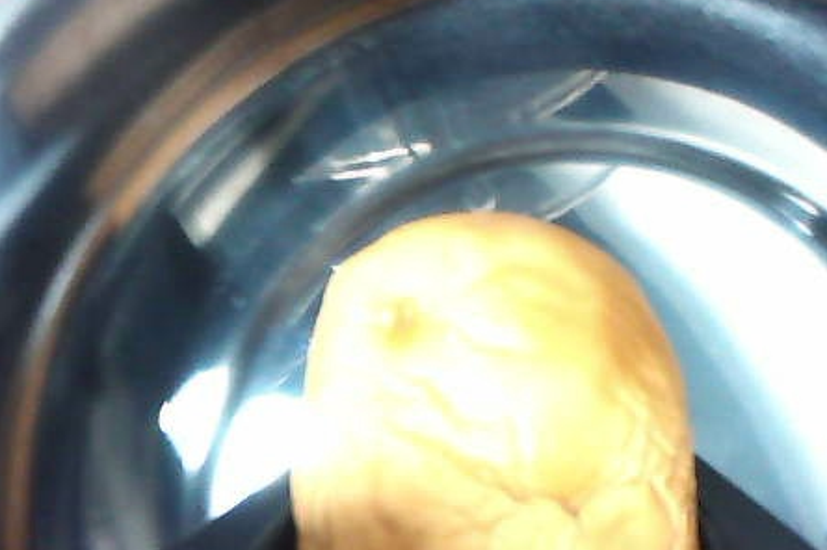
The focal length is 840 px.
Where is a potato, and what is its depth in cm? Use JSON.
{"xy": [495, 485], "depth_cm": 8.3}
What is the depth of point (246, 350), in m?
0.15
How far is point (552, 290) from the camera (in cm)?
9.1
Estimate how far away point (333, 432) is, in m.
0.09
